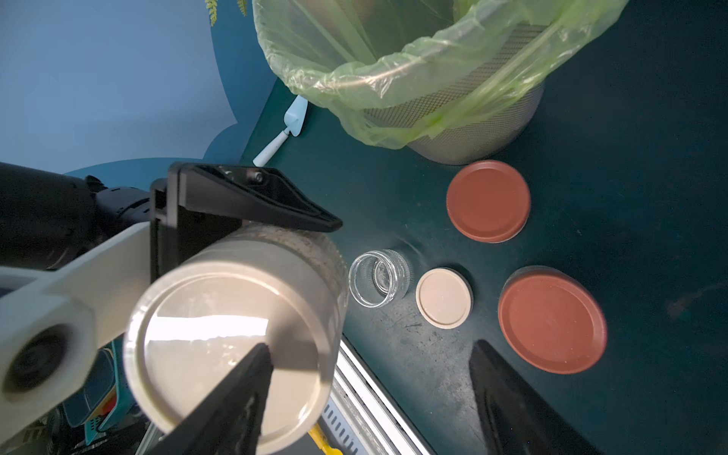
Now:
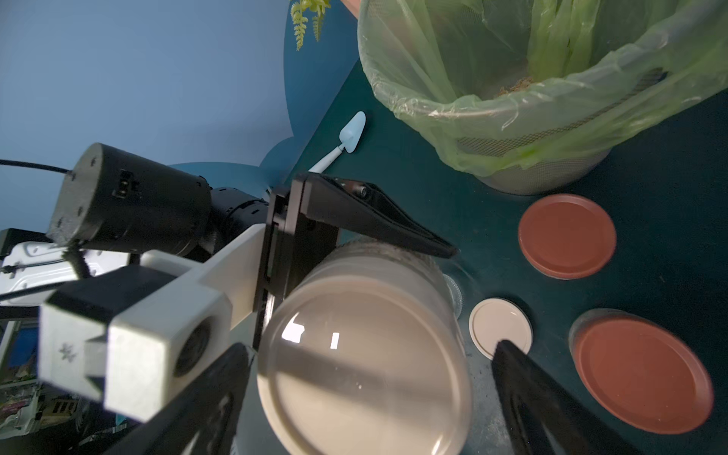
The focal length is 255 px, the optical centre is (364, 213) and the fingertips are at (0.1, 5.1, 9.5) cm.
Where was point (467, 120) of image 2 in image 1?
[349, 89]
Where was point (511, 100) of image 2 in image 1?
[384, 64]
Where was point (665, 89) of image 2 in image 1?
[541, 45]
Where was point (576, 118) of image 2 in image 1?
[454, 80]
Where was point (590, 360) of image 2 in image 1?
[510, 315]
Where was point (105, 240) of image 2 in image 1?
out of view
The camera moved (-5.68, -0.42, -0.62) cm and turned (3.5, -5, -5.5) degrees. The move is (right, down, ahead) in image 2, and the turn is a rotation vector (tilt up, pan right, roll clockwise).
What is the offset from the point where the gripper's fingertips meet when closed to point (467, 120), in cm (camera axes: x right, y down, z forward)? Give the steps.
Match in image 1: (349, 89)
Lens distortion: small
With the camera's turn undone = (349, 89) rotated by (-3.5, 5, 5.5) degrees = (382, 108)
Shift in x = 382 − 467 = -85 px
Pixels from centre = 382 − 364 = 18 px
Depth = (focal length × move right − pixels from centre × move ahead) / shift = (255 × (-5.68) − 18 × (-0.62)) / (-85) = (-1448.4 − (-11.16)) / (-85) = -1437.24 / (-85) = 16.9 cm
Right of the camera ≈ 6.8 cm
Down from the camera ≈ -5.8 cm
From the fingertips = (right, down, depth) − fingertips = (6.8, -5.8, 16.9) − (0.1, 5.1, 9.5) = (6.7, -10.9, 7.4) cm
Between the fingers? no
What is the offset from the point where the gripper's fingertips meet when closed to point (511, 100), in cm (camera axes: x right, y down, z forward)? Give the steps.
Match in image 1: (384, 64)
Lens distortion: small
With the camera's turn undone = (384, 64) rotated by (-3.5, 5, 5.5) degrees = (419, 86)
Shift in x = 419 − 511 = -92 px
Pixels from centre = 419 − 364 = 55 px
Depth = (focal length × move right − pixels from centre × move ahead) / shift = (255 × (-5.68) − 55 × (-0.62)) / (-92) = (-1448.4 − (-34.1)) / (-92) = -1414.3 / (-92) = 15.4 cm
Right of the camera ≈ 8.9 cm
Down from the camera ≈ -6.3 cm
From the fingertips = (right, down, depth) − fingertips = (8.9, -6.3, 15.4) − (0.1, 5.1, 9.5) = (8.8, -11.4, 5.9) cm
Between the fingers? no
